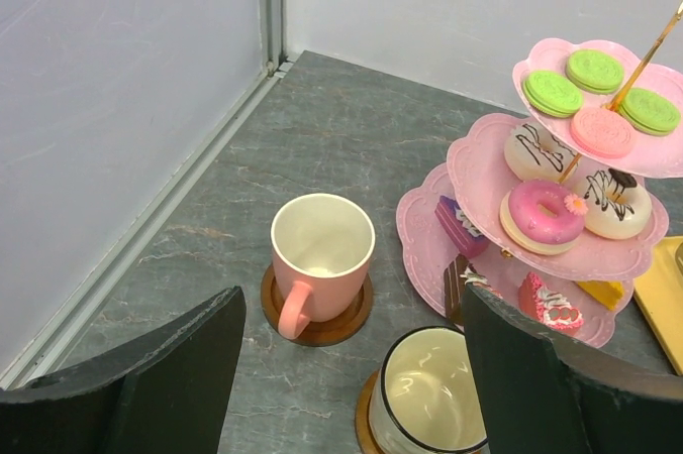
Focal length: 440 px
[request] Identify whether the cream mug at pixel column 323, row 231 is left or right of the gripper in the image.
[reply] For the cream mug at pixel column 323, row 231, it's left.
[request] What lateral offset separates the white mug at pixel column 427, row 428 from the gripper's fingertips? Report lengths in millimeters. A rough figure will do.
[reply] About 60mm right.
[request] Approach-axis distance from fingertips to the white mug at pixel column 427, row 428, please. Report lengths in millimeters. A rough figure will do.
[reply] 32mm more.
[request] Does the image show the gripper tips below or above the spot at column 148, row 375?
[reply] In the image, the gripper tips are above the spot at column 148, row 375.
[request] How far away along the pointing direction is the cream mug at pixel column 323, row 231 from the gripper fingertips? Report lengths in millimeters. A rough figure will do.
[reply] Roughly 181mm ahead of the tips.
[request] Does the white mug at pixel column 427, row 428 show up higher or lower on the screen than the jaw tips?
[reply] The white mug at pixel column 427, row 428 is lower in the photo.
